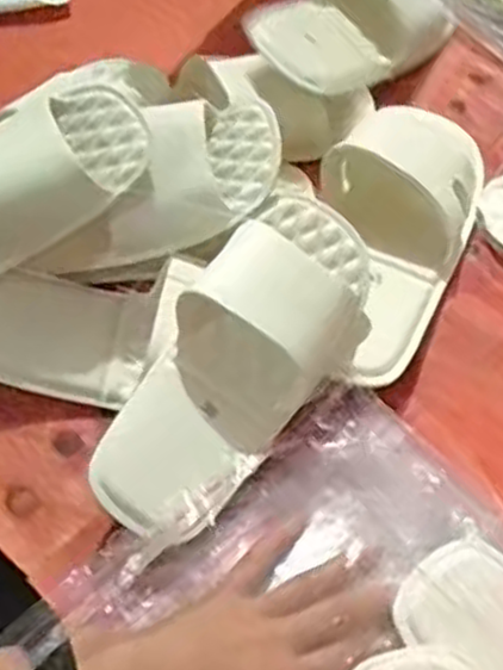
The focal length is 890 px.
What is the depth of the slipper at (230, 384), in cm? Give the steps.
Edges: (351, 225), (108, 514)
Actual size across the view ≈ 23.7 cm
Size in the image = √((351 - 108)² + (514 - 225)²) = 378 px
Distance from the camera = focal length × actual size / size in the image = 890 × 23.7 / 378 = 55.8 cm
